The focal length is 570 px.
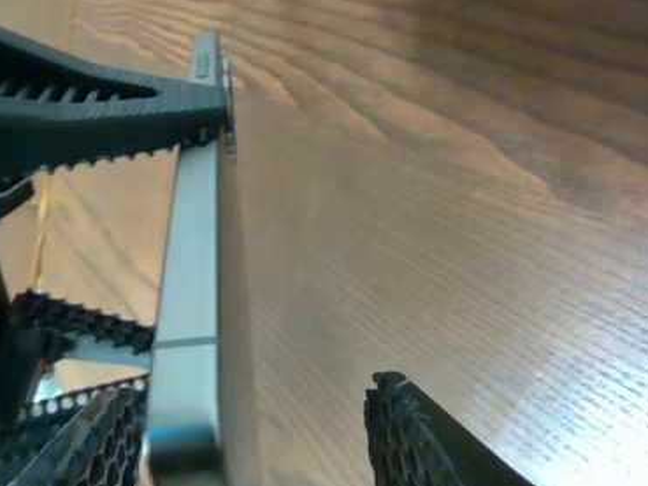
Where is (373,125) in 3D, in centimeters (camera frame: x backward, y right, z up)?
(-28.8, 2.3, 5.8)

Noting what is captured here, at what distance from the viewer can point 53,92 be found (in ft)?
0.37

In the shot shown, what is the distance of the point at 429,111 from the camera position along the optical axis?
262 millimetres

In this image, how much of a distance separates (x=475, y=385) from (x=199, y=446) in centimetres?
20.4

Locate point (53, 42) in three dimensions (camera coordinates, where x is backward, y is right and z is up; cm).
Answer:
(-69.0, -35.2, 26.2)

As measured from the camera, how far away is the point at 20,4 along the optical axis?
0.65m

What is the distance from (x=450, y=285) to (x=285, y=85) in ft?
0.53

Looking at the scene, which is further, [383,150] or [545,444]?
[383,150]

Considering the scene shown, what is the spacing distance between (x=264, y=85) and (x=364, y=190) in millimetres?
116

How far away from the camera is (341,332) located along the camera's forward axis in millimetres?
305

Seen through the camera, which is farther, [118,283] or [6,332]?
[118,283]

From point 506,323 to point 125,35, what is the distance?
0.47 m

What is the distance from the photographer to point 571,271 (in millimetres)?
216

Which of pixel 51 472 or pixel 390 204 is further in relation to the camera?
pixel 390 204

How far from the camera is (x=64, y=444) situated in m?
0.07

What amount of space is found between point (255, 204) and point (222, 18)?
0.14m

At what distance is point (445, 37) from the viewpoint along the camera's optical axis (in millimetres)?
255

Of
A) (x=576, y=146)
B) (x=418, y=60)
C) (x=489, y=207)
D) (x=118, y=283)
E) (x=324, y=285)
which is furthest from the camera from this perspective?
(x=118, y=283)

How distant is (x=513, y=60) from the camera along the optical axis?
231 mm

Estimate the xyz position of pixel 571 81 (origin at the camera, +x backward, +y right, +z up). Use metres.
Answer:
(-0.215, 0.086, 0.057)

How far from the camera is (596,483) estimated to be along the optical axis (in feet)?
0.69

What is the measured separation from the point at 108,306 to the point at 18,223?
29.8 cm

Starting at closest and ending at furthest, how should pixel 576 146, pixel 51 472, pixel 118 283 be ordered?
pixel 51 472
pixel 576 146
pixel 118 283
